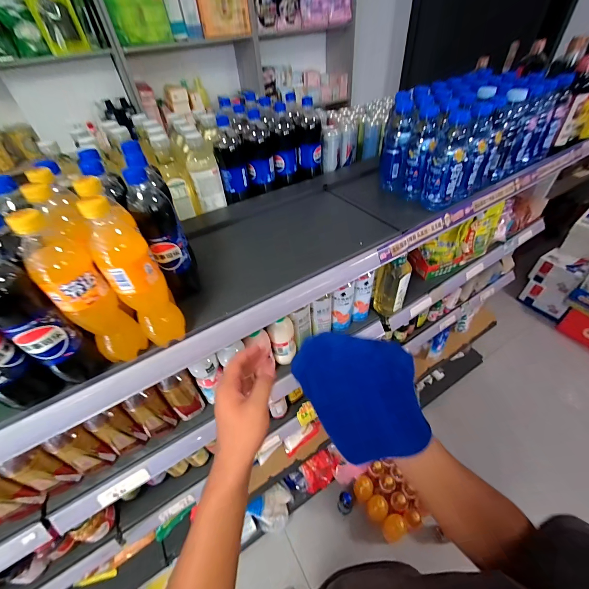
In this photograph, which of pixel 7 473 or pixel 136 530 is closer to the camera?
pixel 7 473

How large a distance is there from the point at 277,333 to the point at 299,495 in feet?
3.020

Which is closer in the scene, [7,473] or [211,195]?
[7,473]

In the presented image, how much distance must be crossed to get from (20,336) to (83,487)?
44.5 centimetres

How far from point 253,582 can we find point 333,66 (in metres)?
2.867

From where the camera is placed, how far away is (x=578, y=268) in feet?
5.606

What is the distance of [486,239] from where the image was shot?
93.8 cm

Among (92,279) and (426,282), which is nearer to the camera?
(92,279)

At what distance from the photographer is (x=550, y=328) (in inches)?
74.16

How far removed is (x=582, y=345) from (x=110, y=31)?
3074mm

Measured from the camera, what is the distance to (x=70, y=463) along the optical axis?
21.49 inches

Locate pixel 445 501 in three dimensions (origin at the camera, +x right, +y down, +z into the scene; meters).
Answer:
(0.200, 0.273, 0.378)

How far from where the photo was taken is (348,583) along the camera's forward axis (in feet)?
1.407

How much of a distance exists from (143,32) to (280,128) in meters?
1.184

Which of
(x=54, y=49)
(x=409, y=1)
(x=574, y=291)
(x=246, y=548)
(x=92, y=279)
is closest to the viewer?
(x=92, y=279)

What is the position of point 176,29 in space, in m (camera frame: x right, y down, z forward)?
(-0.575, -1.293, 1.398)

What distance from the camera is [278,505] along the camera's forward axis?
3.805 feet

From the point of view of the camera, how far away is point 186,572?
29.5 centimetres

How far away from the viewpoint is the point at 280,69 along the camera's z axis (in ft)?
5.906

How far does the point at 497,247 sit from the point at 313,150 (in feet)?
2.341

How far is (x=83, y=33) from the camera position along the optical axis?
1.298 metres

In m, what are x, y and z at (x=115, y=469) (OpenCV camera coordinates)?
(-0.381, 0.371, 0.609)

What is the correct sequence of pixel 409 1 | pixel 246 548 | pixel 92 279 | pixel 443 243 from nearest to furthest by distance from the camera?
pixel 92 279, pixel 443 243, pixel 246 548, pixel 409 1
